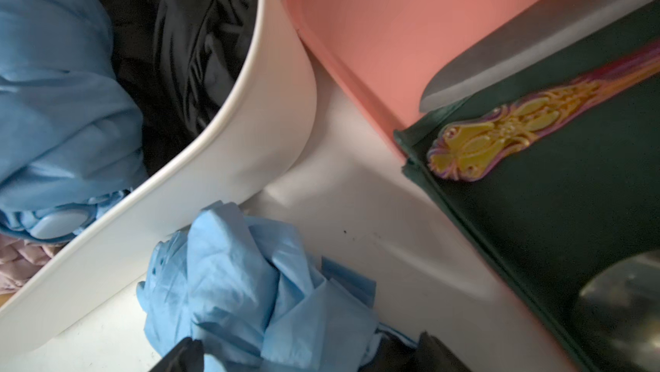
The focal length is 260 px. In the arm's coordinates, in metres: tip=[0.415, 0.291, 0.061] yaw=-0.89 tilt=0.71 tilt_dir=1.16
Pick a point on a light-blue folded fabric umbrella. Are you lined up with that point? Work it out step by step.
Light-blue folded fabric umbrella: pixel (255, 293)
Spot straight below the gripper: (307, 349)
Gap right in the picture: about -0.009 m
Gap up in the picture: about 0.020 m
Picture right, in the arm's axes = (cos(yaw), sin(yaw)) = (cos(-0.89), sin(-0.89)) = (0.629, -0.777)
Picture up, in the arm's axes = (-sin(yaw), cos(yaw)) = (0.777, 0.629)
Move = gap right * picture right + gap up * picture up = -0.009 * (0.629, -0.777) + 0.020 * (0.777, 0.629) = (0.010, 0.020) m
New position = tip + move = (0.415, 0.291) + (0.010, 0.020) = (0.425, 0.311) m
Distance to move = sqrt(0.010^2 + 0.020^2) = 0.022 m
Lined up (within 0.02 m)? 0.022 >= 0.02, so no
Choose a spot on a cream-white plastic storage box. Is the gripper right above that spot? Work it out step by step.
Cream-white plastic storage box: pixel (263, 126)
Spot straight below the gripper: (307, 349)
Gap right in the picture: about -0.016 m
Gap up in the picture: about 0.079 m
Picture right, in the arm's axes = (cos(yaw), sin(yaw)) = (cos(-0.89), sin(-0.89)) = (0.629, -0.777)
Picture up, in the arm's axes = (-sin(yaw), cos(yaw)) = (0.777, 0.629)
Move = gap right * picture right + gap up * picture up = -0.016 * (0.629, -0.777) + 0.079 * (0.777, 0.629) = (0.051, 0.062) m
New position = tip + move = (0.415, 0.291) + (0.051, 0.062) = (0.466, 0.353) m
Distance to move = sqrt(0.051^2 + 0.062^2) = 0.080 m
Lined up (within 0.02 m)? 0.080 >= 0.02, so no
